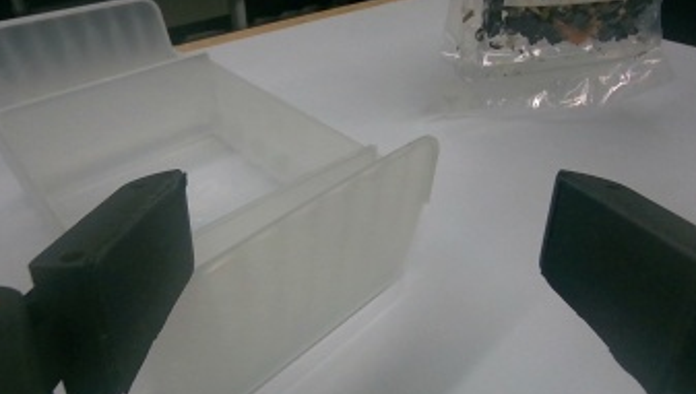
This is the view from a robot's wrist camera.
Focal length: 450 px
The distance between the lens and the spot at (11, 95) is 0.244m.
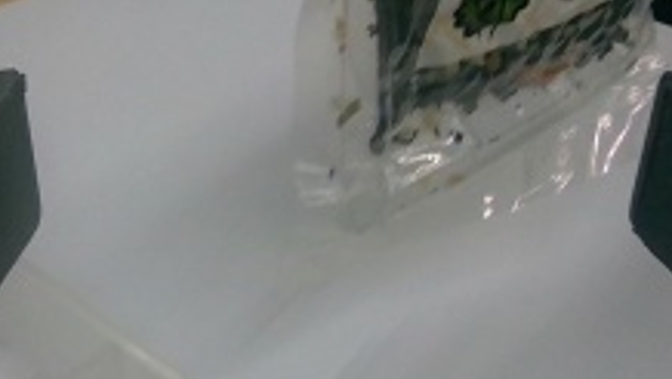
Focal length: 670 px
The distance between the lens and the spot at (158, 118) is 0.370m.
